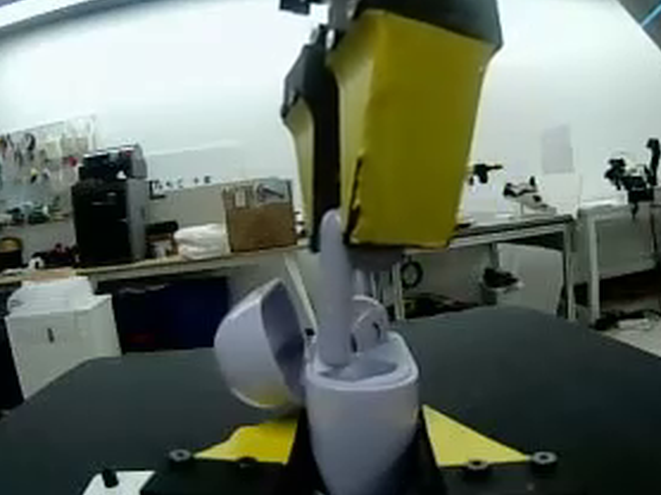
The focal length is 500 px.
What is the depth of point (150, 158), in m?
2.958
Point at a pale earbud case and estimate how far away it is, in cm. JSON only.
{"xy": [360, 429], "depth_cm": 9.3}
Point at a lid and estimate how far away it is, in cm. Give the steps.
Location: (265, 339)
Endpoints: (260, 286), (260, 408)
Apparent size = 408 - 286 = 122 px
Physical size ≈ 2.7 cm
Depth = focal length · physical size / apparent size = 500 · 2.7 / 122 = 11.1 cm
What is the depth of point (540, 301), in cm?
292.0
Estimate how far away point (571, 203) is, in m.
2.677
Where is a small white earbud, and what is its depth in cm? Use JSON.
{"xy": [334, 289], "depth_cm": 9.6}
